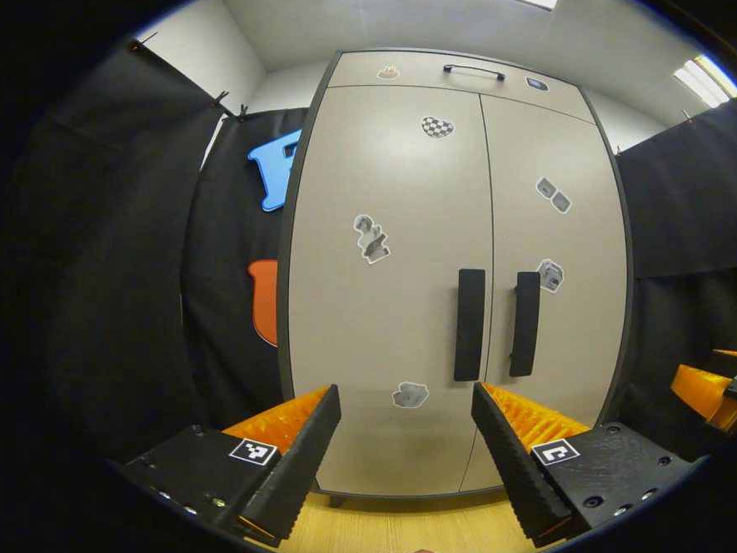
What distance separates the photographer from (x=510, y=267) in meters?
0.282

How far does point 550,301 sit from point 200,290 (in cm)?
83.2

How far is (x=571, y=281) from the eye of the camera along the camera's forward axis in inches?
10.63

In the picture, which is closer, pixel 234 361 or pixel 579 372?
pixel 579 372

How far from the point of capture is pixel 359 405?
30.0cm

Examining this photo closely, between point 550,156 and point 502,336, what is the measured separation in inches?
11.57

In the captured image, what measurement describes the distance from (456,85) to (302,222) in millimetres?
335

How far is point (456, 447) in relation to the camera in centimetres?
28.7

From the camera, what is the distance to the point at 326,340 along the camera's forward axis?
0.993 feet

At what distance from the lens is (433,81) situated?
0.300m

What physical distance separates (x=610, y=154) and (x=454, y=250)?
349 mm

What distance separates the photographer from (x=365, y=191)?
30.2 cm

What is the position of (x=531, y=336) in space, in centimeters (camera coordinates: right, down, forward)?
(17.7, 7.8, 24.7)

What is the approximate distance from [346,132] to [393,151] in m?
0.073

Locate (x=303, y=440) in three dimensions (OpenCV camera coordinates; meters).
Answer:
(-0.031, 0.077, 0.089)

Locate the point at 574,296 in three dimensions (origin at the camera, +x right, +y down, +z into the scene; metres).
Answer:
(0.263, 0.032, 0.269)

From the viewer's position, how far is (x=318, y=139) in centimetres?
30.8

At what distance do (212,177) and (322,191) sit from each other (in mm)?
685

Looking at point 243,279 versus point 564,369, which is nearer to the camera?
point 564,369

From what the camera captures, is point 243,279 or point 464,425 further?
point 243,279

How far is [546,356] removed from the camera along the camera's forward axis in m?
0.274
